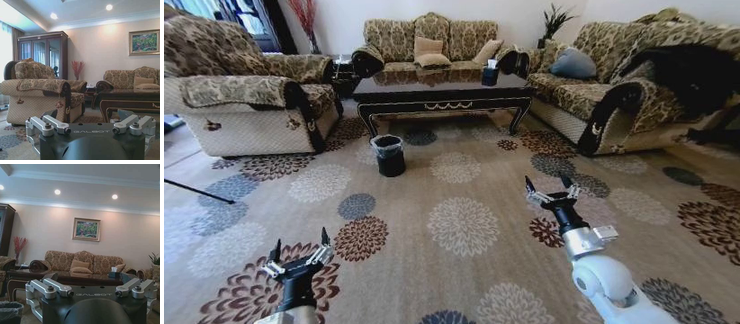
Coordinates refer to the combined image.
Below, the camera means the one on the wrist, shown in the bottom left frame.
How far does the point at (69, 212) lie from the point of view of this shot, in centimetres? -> 396 centimetres
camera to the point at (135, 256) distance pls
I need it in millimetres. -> 3718 millimetres
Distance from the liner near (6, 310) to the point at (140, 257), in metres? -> 3.56 metres
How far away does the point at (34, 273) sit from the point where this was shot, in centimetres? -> 154 centimetres
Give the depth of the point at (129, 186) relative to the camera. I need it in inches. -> 118 inches
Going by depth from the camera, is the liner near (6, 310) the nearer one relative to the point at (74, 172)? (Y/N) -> Y
